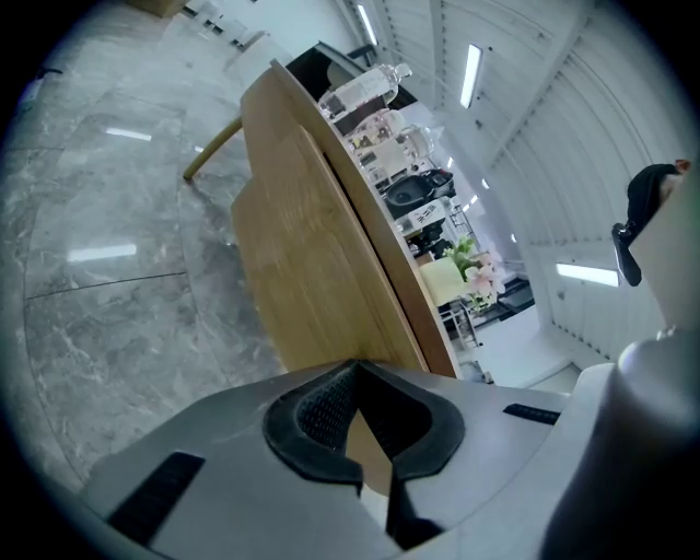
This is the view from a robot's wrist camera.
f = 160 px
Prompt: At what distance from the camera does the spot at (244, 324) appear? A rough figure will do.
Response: Looks like 41cm.

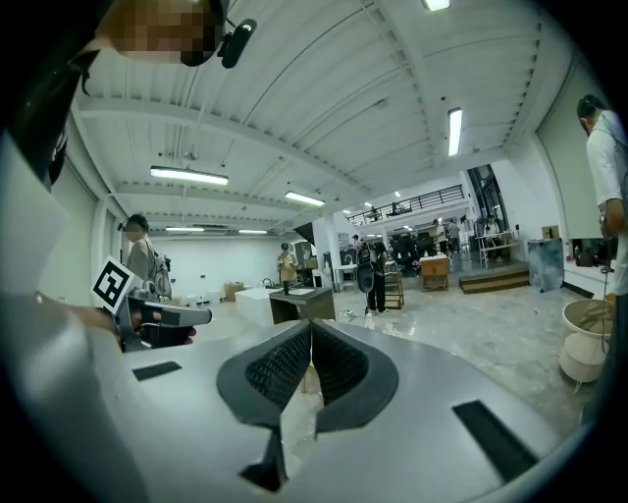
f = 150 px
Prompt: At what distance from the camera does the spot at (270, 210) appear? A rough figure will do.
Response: Looks like 448cm.

